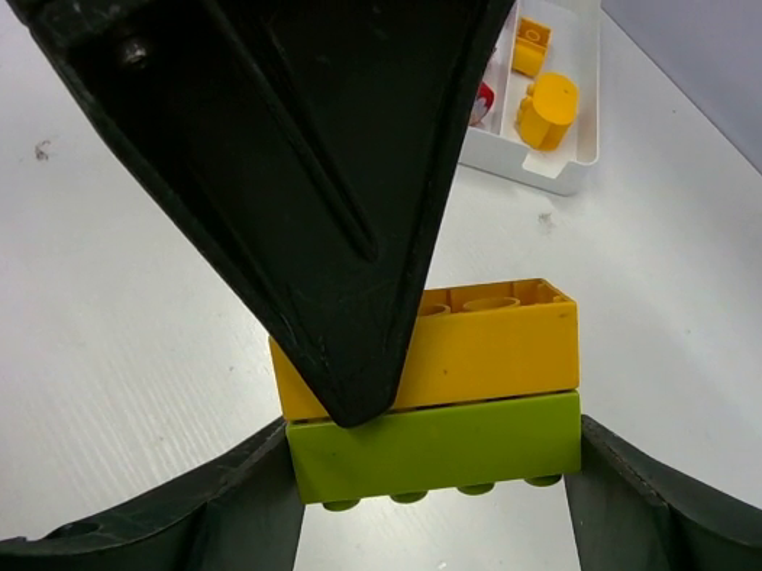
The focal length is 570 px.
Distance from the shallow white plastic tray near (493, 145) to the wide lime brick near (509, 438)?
Roughly 0.356 meters.
